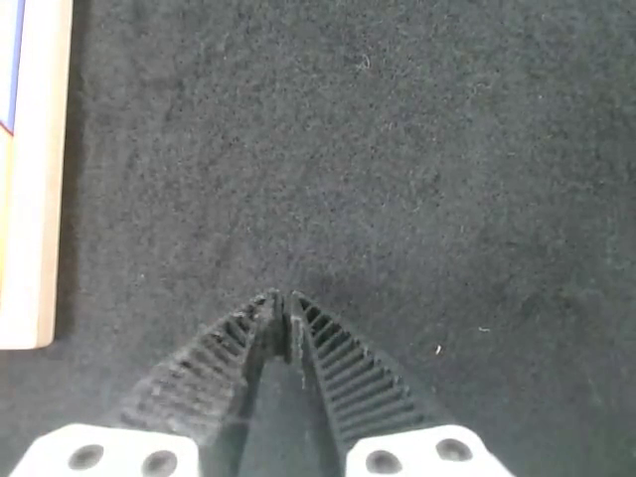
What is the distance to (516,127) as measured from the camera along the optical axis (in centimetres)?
15.6

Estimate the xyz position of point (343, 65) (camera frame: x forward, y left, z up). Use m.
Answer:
(0.156, -0.011, 0.057)

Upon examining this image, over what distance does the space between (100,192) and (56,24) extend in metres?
0.06

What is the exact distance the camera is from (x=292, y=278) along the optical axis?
0.506 ft

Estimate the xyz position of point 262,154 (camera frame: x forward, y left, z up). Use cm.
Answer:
(15.6, 1.7, 2.7)

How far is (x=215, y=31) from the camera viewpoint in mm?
157

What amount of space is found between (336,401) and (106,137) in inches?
4.80

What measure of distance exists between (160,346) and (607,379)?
151 millimetres

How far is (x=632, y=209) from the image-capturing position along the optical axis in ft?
0.51

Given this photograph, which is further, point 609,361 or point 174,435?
point 609,361

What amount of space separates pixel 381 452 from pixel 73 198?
0.13 metres

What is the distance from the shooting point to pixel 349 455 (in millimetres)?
73

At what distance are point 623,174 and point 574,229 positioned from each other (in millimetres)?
25

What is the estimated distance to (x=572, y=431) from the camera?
0.499 ft

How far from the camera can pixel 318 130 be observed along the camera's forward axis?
15.6 centimetres

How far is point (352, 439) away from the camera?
79 mm

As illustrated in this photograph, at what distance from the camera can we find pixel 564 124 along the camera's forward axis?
0.510 ft

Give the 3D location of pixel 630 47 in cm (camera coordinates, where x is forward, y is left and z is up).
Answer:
(15.5, -11.0, 6.4)

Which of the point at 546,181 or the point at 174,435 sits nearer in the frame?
the point at 174,435

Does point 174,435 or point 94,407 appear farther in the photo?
point 94,407

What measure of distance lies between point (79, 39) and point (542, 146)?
0.537ft
